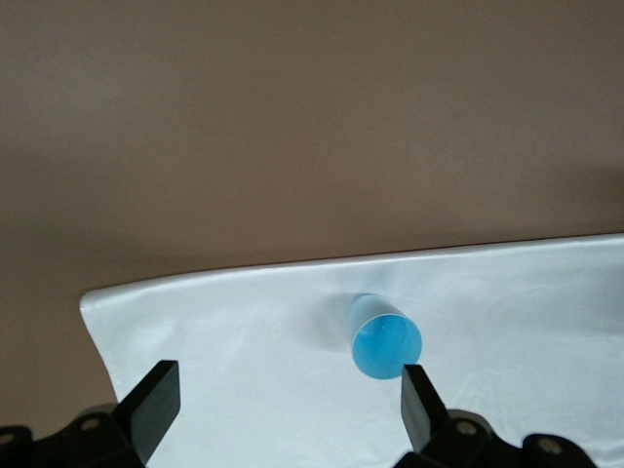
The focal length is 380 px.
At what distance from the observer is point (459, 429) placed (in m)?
0.103

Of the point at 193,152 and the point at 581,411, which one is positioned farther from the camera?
the point at 581,411

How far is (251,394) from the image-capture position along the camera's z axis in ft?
1.559

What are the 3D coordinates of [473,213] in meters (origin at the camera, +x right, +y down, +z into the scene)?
(0.192, -0.031, 0.458)

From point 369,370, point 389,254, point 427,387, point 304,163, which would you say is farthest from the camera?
point 389,254

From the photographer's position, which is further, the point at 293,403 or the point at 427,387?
the point at 293,403

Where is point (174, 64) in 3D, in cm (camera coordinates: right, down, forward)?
(-14.7, -18.1, 39.2)

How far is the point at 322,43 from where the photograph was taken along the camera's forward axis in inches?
15.78

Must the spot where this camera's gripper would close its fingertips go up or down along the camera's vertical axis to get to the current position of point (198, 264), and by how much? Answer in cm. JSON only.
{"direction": "up", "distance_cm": 3.1}

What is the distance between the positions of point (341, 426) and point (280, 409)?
0.087m

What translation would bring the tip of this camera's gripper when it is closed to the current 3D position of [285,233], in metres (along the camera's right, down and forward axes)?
(-0.024, -0.068, 0.278)

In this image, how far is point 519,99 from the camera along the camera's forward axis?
433 mm

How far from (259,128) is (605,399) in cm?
60.2

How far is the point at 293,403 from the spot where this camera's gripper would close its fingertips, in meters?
0.354

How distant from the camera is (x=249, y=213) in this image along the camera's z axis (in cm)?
43.3

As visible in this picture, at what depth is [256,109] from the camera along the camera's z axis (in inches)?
16.10

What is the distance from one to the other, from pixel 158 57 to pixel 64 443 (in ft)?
1.278

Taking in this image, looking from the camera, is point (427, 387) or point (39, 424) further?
point (39, 424)

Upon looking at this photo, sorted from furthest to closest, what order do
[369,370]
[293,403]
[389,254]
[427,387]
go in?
1. [293,403]
2. [389,254]
3. [369,370]
4. [427,387]

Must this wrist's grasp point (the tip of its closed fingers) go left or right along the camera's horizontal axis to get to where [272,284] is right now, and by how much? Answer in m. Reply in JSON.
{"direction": "left", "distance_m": 0.040}

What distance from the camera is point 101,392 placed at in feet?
1.514

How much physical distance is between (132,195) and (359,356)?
30.6 cm

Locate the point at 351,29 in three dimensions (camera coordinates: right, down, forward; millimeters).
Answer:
(39, -222, 401)

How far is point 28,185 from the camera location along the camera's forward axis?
404 millimetres

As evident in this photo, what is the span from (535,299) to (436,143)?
24.4cm

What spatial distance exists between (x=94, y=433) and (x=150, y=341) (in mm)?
376

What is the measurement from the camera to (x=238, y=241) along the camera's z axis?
0.439 meters
